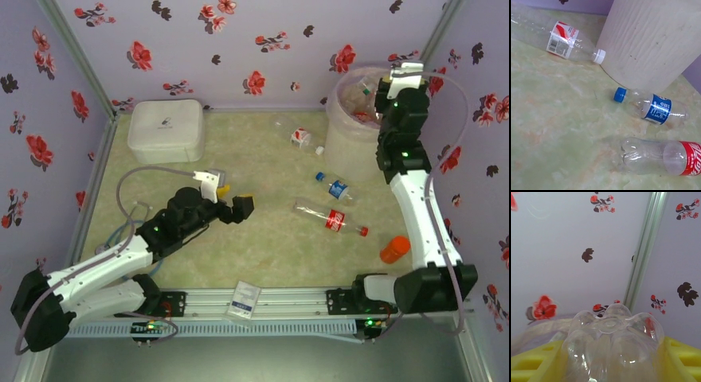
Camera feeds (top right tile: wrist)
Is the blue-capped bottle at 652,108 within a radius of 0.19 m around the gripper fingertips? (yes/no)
no
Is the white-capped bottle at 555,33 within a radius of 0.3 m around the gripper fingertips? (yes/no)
no
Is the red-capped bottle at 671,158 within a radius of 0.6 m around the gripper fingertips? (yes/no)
yes
